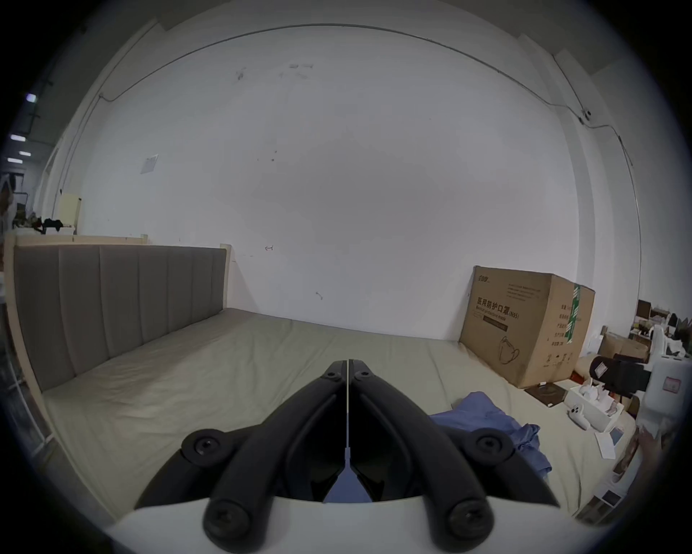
depth from camera for the spot at pixel (287, 316)
(in meters) A rough figure will do. Number only. -> 1.18
depth from camera for the spot at pixel (456, 326)
(in meters) A rough figure will do. Number only. -> 1.19
depth from camera for the spot at pixel (394, 166)
(in meters) A rough figure will do. Number only. -> 1.09
depth from camera for the spot at pixel (353, 136)
(in meters) A rough figure will do. Number only. -> 1.08
depth from camera for the spot at pixel (275, 176)
(in meters) A rough figure will do. Number only. -> 1.10
depth from camera for the spot at pixel (291, 248)
(in meters) A rough figure will do. Number only. -> 1.14
For this image, determine the depth of the spot at pixel (269, 122). (in meters) A rough figure will do. Number only. -> 1.06
